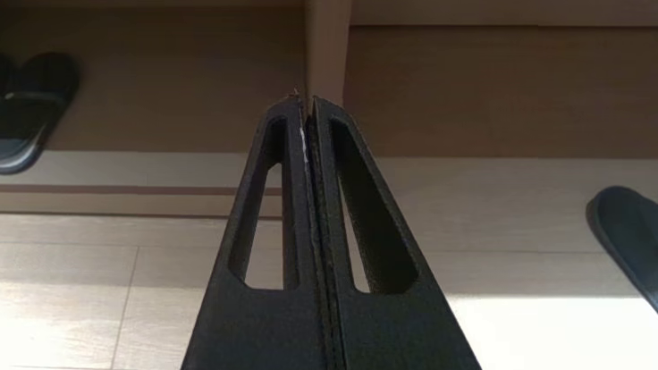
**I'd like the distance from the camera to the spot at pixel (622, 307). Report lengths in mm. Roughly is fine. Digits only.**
874

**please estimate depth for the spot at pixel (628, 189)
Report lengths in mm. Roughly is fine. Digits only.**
977

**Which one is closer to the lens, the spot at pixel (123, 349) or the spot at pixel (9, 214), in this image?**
spot at pixel (123, 349)

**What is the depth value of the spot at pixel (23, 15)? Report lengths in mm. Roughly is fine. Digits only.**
1118

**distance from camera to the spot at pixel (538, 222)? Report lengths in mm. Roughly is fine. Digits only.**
958

